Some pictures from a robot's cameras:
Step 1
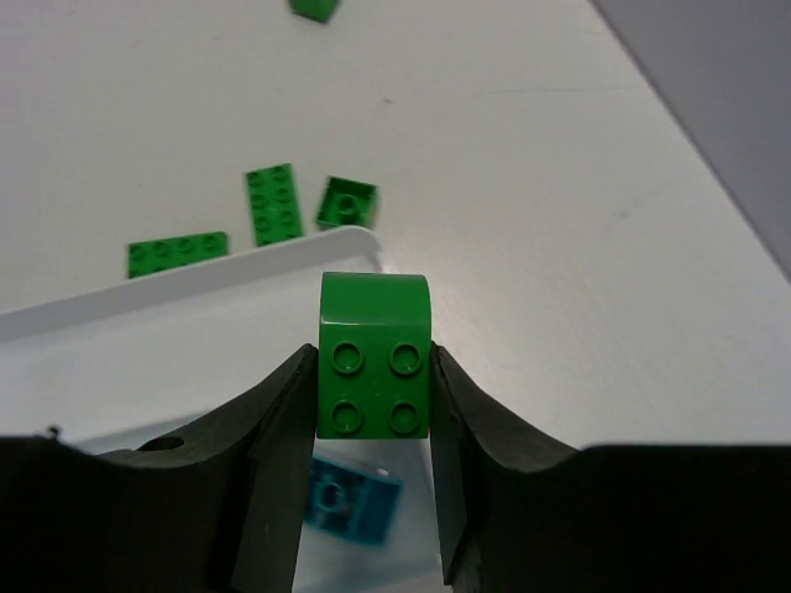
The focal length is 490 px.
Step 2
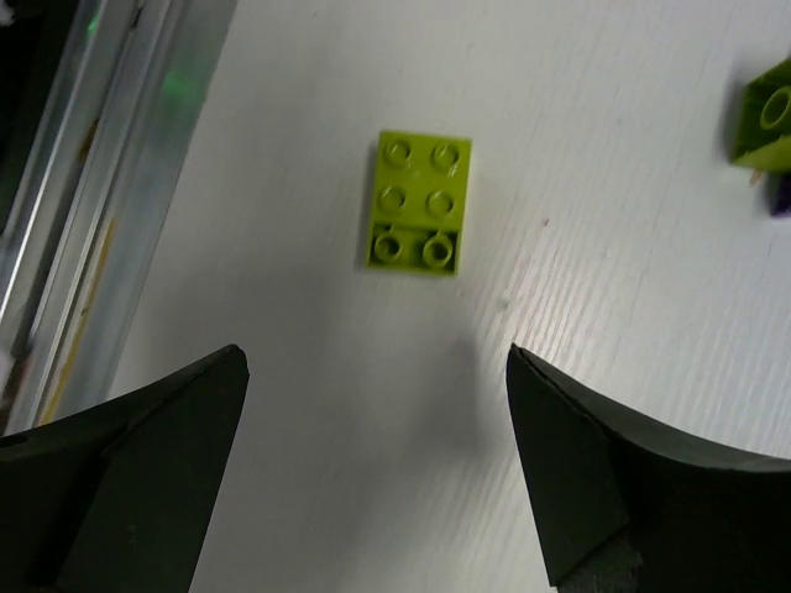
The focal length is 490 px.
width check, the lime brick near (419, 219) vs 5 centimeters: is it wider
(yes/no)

no

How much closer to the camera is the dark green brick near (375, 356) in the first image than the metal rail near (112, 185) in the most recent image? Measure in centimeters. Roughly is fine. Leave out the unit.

5

